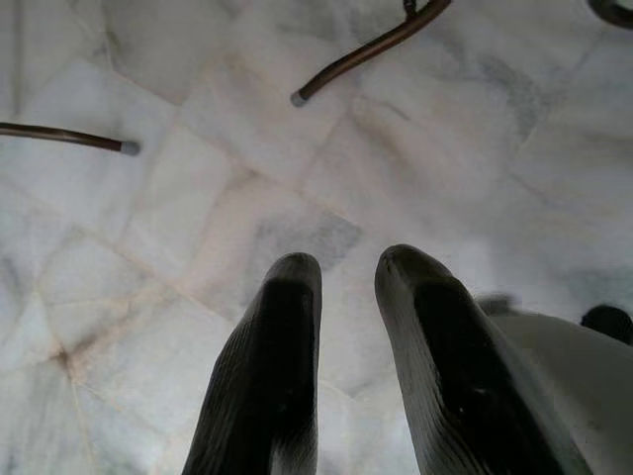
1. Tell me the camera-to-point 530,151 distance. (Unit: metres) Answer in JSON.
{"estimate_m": 0.646}
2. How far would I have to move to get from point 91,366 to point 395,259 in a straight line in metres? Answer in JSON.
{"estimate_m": 0.831}
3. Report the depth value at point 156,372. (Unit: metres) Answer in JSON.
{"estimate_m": 0.719}
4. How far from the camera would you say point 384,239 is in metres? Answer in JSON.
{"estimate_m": 0.669}
